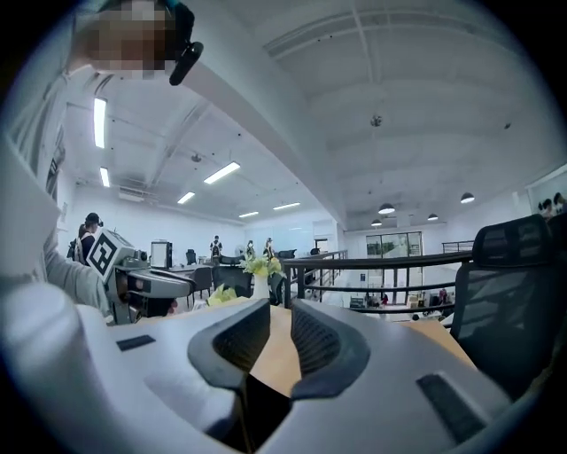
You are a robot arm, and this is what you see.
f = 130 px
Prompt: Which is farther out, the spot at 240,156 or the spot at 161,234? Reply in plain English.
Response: The spot at 161,234 is deeper.

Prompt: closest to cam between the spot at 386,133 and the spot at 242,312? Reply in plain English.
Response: Going with the spot at 242,312.

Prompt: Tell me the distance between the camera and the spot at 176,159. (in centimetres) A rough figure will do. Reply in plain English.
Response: I'd say 284cm.

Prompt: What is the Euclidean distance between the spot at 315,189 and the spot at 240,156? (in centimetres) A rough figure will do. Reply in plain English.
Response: About 230cm apart.

